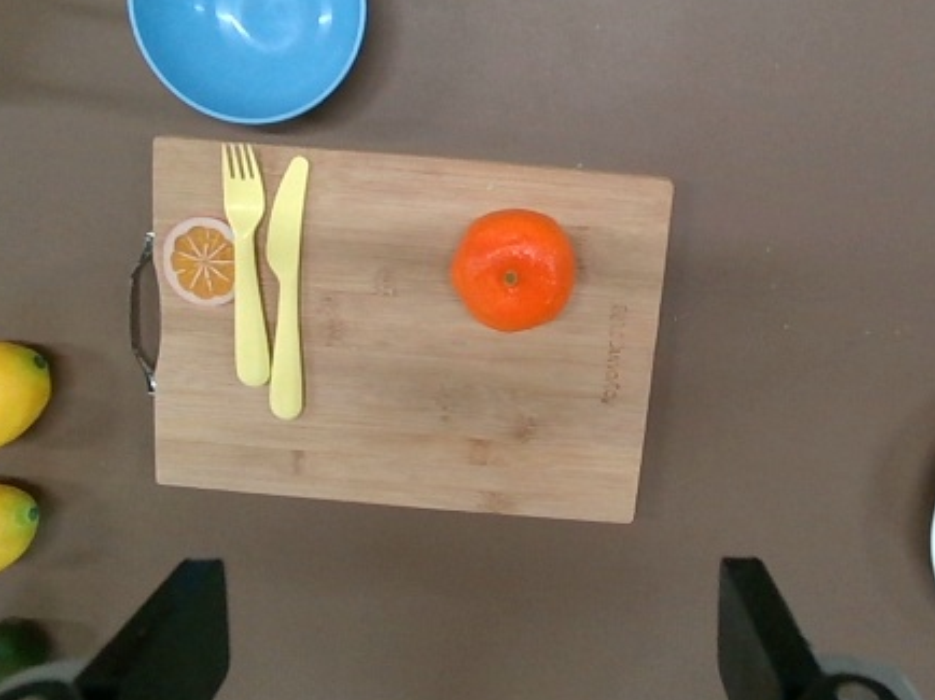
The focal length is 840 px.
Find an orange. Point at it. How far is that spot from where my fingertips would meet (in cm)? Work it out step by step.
Where the fingertips would meet: pixel (475, 576), depth ≈ 16.4 cm
Orange: pixel (513, 257), depth ≈ 47.9 cm
Ahead = object depth - fingertip depth = 47.9 - 16.4 = 31.5 cm
Right of the fingertips ≈ 0.2 cm
Down from the fingertips ≈ -6.5 cm
Straight-line distance = √(ahead² + right² + down²) = √(31.5² + 0.2² + (-6.5)²) = 32.2 cm
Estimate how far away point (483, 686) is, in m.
0.611
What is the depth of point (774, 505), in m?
0.584
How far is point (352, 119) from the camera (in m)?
0.534
